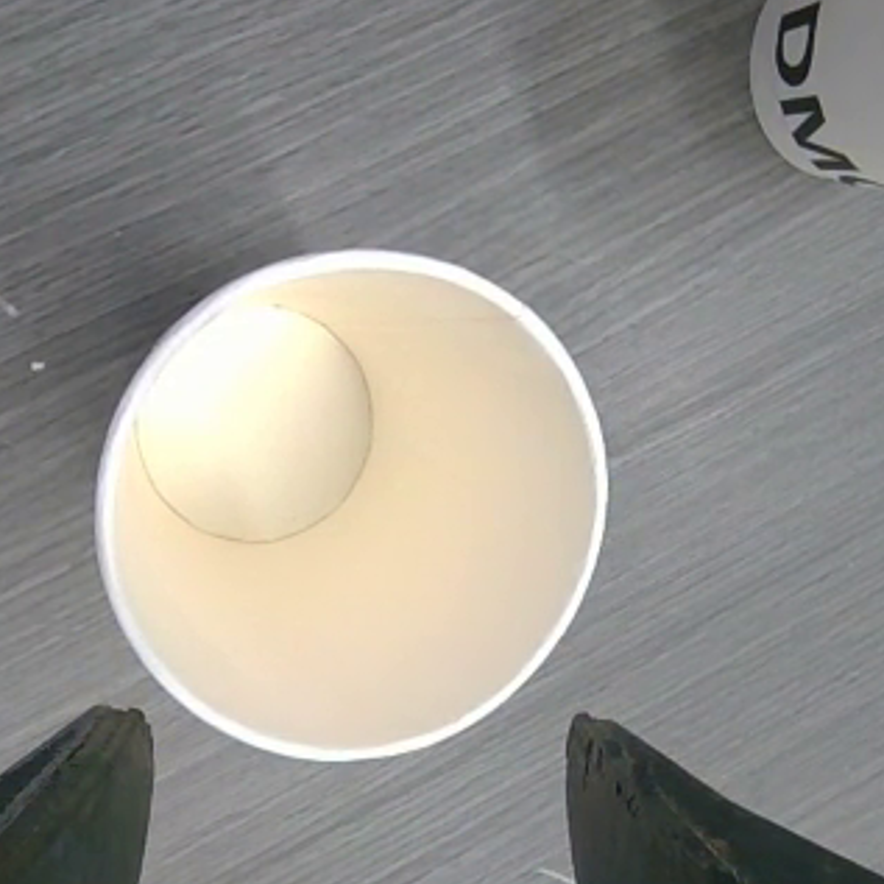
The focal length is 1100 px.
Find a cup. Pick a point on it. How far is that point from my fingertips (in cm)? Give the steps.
Where the fingertips would meet: at (354, 731), depth ~ 14.9 cm
Cup: at (355, 472), depth ~ 29.0 cm
Forward = object depth - fingertip depth = 29.0 - 14.9 = 14.1 cm
Right of the fingertips ~ -0.3 cm
Down from the fingertips ~ -5.1 cm
Straight-line distance = sqrt(forward**2 + right**2 + down**2) = sqrt(14.1**2 + (-0.3)**2 + (-5.1)**2) = 15.0 cm
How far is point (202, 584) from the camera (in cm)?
23.8
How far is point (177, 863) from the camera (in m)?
0.316
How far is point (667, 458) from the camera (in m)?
0.322
